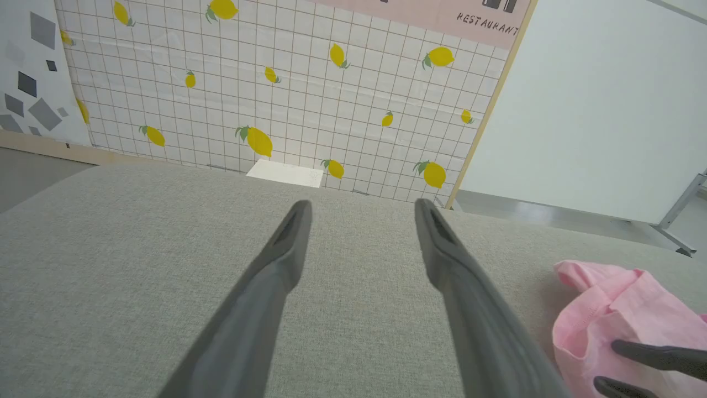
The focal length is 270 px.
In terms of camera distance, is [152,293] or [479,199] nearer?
[152,293]

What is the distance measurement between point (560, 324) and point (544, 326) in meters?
0.042

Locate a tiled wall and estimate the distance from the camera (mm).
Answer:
(276, 83), 782 mm

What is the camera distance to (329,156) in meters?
0.895

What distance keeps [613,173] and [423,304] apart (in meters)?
1.353

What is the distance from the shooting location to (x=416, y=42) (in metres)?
0.724

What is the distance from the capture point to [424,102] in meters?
0.800

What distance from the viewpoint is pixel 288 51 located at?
73.9 centimetres

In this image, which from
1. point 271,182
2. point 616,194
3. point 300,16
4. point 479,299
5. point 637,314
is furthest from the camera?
point 616,194

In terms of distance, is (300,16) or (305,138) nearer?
(300,16)

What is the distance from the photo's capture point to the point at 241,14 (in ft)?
2.276

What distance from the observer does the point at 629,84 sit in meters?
0.911

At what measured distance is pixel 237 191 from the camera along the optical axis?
0.359 metres

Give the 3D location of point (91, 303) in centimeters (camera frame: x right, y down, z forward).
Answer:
(-19.4, 8.5, 19.3)

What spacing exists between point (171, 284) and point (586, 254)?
0.517 meters

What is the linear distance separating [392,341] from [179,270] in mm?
189

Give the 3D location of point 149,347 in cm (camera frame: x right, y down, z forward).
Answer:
(-13.5, 10.6, 17.5)

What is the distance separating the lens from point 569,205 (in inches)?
46.33
